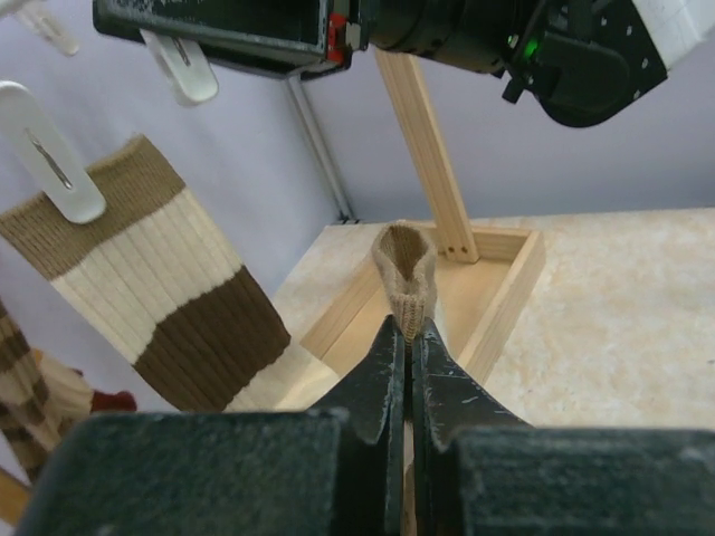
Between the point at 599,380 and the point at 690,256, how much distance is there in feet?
0.759

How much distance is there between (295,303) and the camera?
0.780 metres

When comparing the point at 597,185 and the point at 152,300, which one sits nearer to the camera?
the point at 152,300

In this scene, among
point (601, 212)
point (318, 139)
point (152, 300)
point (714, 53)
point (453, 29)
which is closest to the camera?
point (152, 300)

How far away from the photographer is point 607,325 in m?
0.529

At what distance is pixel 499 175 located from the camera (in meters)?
0.805

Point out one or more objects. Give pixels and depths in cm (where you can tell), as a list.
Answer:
- wide-banded brown-and-cream sock [145,290]: 21.7 cm
- white clip [34,151]

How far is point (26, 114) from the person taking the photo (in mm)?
170

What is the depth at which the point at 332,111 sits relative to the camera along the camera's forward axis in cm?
87.3

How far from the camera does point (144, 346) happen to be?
0.222 m

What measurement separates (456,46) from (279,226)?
639 mm

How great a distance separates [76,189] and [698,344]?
0.550m

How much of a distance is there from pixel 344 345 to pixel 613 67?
0.486 metres

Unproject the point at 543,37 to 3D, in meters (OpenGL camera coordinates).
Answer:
(0.097, 0.121, -0.242)

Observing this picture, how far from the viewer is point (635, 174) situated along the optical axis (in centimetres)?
70.2

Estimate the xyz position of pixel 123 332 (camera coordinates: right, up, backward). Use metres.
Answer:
(-0.098, -0.027, -0.214)

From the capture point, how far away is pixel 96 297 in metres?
0.206

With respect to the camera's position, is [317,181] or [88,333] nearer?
[88,333]
